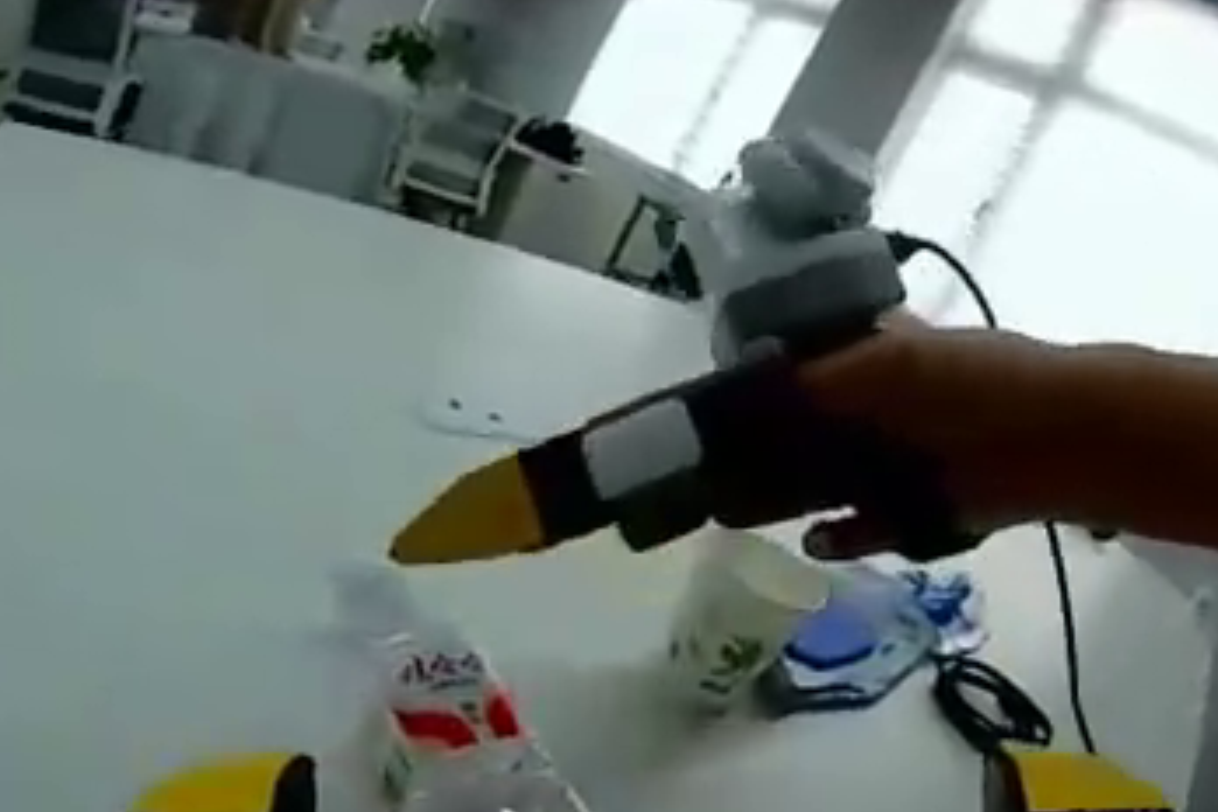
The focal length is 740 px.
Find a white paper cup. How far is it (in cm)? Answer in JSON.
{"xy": [750, 593], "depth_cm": 34.4}
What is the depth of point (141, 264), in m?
0.49
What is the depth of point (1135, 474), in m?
0.20
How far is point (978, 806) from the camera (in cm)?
39.8
